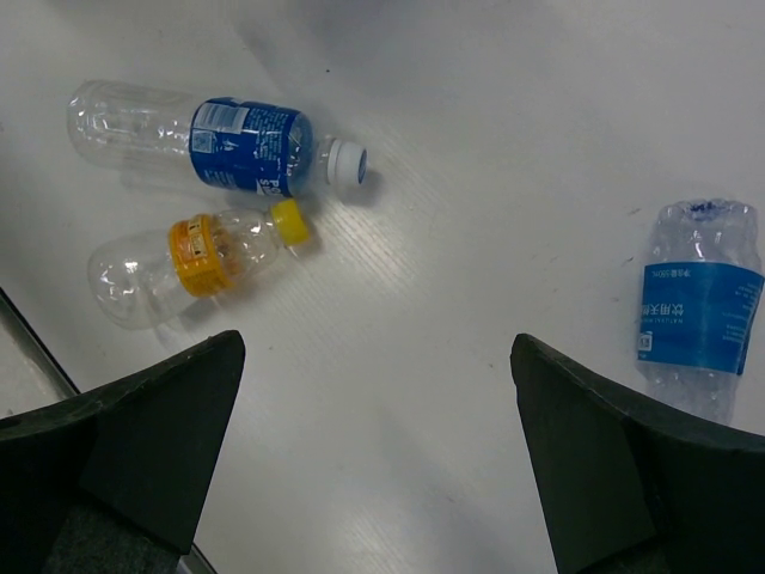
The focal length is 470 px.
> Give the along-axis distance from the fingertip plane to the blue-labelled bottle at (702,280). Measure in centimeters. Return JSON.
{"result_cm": 10.0}
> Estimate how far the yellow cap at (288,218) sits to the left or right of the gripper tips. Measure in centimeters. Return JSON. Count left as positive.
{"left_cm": 6.8}
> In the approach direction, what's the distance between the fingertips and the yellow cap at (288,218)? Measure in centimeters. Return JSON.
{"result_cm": 16.3}
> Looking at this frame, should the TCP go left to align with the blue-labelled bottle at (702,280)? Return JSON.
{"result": false}
